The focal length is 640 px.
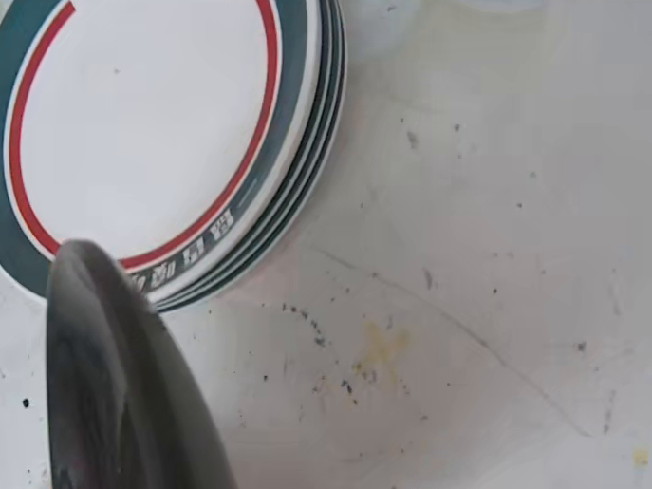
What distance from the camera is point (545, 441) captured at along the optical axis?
0.220m

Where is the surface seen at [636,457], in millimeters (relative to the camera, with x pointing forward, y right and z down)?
(209, 102, 67)

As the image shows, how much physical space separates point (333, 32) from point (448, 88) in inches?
1.96

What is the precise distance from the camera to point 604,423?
215 mm

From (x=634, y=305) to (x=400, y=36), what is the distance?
13.8 cm

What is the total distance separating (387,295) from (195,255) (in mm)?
77

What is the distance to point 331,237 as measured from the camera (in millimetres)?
273

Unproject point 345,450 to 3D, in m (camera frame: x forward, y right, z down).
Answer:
(0.244, 0.008, 0.077)

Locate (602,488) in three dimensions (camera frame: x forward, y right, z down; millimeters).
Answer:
(209, 92, 78)

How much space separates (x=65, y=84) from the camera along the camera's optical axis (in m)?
0.316

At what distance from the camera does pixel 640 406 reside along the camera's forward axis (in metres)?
0.214

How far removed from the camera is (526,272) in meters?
0.241

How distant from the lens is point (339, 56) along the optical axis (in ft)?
0.872

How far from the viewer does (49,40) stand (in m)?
0.324

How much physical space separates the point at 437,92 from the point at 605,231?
8.4 cm

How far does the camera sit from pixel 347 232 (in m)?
0.272

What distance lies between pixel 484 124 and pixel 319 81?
6.6 cm
